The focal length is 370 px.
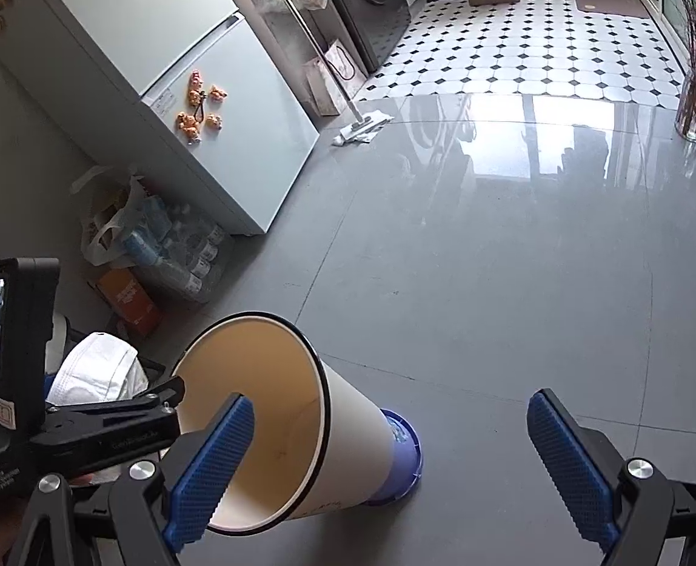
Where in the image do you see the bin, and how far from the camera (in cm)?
(267, 420), 53.3 cm

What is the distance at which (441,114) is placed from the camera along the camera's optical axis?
3.648 ft

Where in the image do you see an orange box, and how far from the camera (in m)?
(131, 298), 1.081 m

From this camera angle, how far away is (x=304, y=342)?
35.5 cm

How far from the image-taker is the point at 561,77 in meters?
0.989

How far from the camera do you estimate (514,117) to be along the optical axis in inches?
38.23

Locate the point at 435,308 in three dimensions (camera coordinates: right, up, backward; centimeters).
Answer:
(18.5, -5.4, -77.5)

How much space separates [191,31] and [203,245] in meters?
0.639

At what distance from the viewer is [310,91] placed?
1267 millimetres

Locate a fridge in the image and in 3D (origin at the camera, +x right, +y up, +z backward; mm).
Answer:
[146, 55], at (-496, 534, -668)

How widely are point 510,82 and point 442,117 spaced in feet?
0.977

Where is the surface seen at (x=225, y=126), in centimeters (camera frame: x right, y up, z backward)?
(-34.2, 42.4, -91.9)

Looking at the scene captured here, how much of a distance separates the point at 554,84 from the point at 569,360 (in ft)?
3.142

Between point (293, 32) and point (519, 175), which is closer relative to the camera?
point (519, 175)

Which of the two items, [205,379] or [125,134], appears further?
[125,134]

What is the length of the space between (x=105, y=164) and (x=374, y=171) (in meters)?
0.902

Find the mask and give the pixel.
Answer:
(95, 369)

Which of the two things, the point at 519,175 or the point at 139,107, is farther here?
the point at 519,175

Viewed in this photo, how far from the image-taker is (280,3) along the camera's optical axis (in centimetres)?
98.6

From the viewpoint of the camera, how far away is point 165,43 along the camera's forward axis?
2.291 ft

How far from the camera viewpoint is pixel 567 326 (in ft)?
2.057

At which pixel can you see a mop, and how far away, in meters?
[362,125], 1.221 meters
